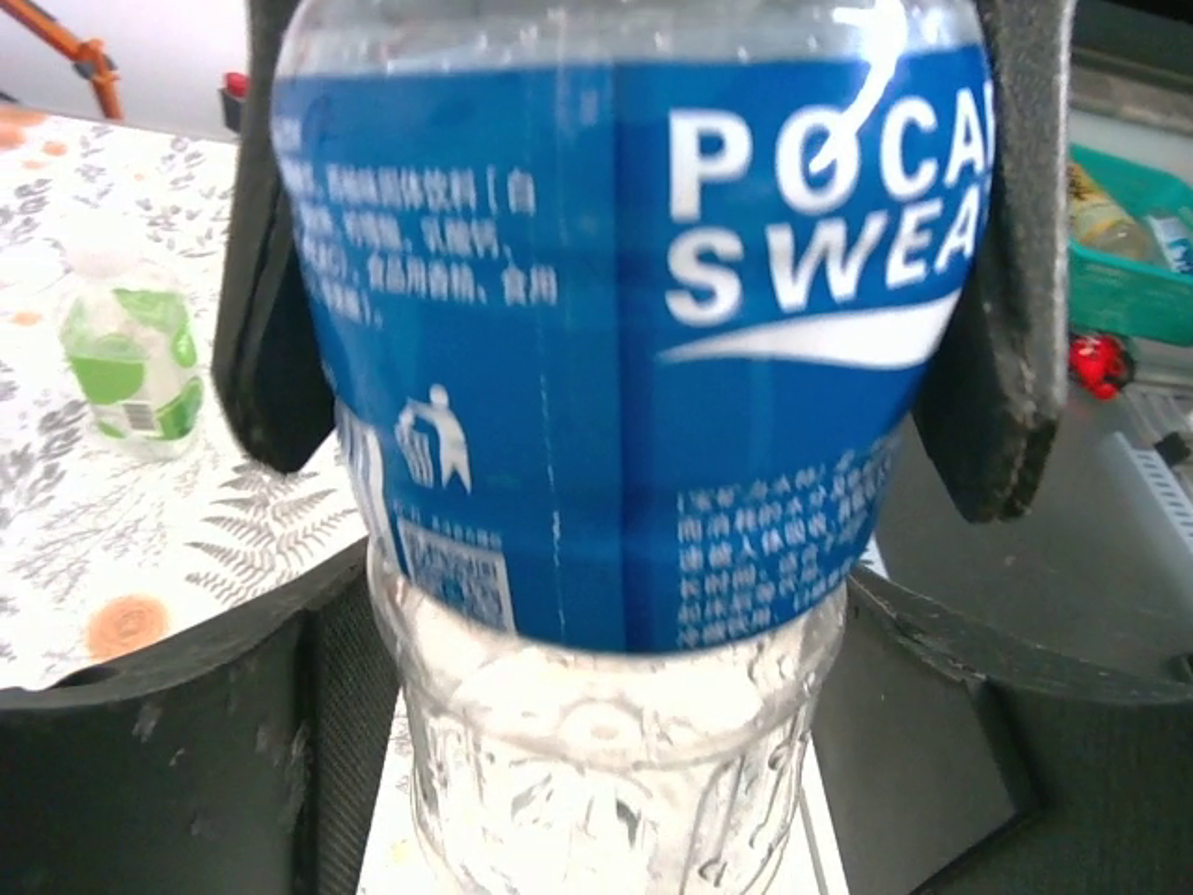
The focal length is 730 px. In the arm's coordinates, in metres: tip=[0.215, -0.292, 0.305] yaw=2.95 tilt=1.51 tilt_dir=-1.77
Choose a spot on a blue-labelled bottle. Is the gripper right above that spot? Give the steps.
Blue-labelled bottle: pixel (636, 250)
Where the gripper would land: (475, 814)
Gap right in the image: about -0.018 m (measured parallel to the ground, though from here the point appears right of the landing spot)
Gap up in the image: about -0.032 m (measured parallel to the ground, though from here the point appears above the landing spot)
Image right, in the arm's axes = (cos(yaw), sin(yaw)) = (cos(2.95), sin(2.95)) = (-0.982, 0.190)
Image up, in the arm's axes = (-sin(yaw), cos(yaw)) = (-0.190, -0.982)
Move = gap right * image right + gap up * image up = -0.018 * (-0.982, 0.190) + (-0.032) * (-0.190, -0.982) = (0.024, 0.028) m
Target = tip + move = (0.215, -0.292) + (0.024, 0.028) = (0.239, -0.264) m
Distance to move = sqrt(0.024^2 + 0.028^2) = 0.037 m
Lined up (within 0.02 m)? 0.037 >= 0.02, so no
